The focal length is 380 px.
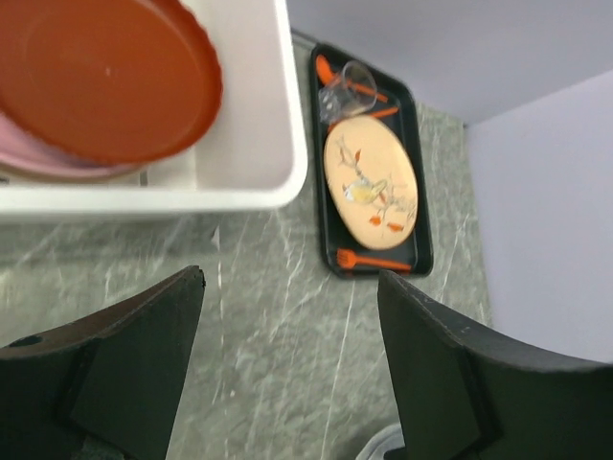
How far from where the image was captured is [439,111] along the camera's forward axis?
0.773 metres

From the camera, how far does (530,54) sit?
1.996ft

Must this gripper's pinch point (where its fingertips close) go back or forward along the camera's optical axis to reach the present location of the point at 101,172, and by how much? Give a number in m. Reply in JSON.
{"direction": "forward", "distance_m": 0.123}

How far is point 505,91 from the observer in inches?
28.26

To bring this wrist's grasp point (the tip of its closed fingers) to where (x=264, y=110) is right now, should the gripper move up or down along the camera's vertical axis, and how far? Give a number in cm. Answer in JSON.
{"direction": "up", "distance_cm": 11.4}

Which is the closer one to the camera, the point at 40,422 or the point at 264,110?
the point at 40,422

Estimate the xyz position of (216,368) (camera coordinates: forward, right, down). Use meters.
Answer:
(0.380, -0.090, 0.138)

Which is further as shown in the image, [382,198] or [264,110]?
[382,198]

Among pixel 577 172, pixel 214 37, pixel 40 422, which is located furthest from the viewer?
pixel 577 172

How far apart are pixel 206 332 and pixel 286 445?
0.161 metres

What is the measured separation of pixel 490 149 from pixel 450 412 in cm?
86.6

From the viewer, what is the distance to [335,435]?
459mm

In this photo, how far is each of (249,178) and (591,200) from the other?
2.222ft

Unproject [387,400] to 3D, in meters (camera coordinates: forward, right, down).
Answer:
(0.527, 0.116, 0.237)

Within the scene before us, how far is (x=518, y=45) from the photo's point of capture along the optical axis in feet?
1.919

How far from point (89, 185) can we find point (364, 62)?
477mm

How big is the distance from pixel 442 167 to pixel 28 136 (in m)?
0.672

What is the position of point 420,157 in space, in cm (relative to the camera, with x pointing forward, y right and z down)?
(64.8, 19.9, -12.9)

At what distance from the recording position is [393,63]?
0.620 m

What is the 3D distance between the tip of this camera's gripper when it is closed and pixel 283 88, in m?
0.182

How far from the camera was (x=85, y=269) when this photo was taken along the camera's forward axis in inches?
12.66

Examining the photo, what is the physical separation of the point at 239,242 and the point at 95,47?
0.736ft

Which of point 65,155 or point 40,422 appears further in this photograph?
point 65,155

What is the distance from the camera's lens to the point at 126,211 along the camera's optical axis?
193 mm

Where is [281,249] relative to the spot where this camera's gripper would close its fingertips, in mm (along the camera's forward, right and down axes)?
(307, -23, 3)

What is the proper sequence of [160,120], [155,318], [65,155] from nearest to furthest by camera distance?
[155,318], [65,155], [160,120]

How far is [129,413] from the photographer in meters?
0.089
